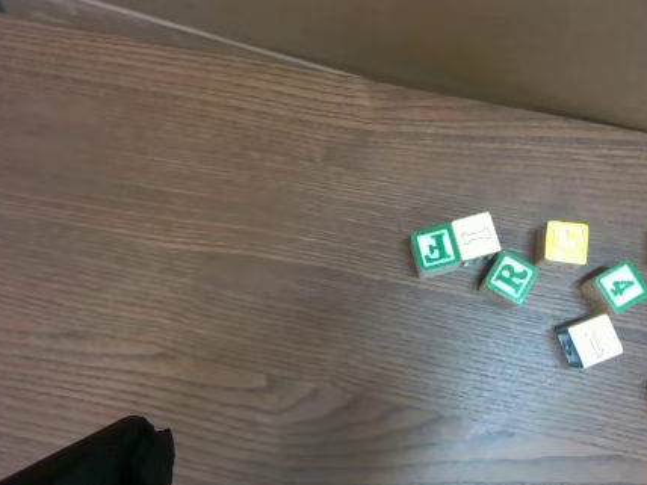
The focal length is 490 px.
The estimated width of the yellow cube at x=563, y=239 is 3.5cm.
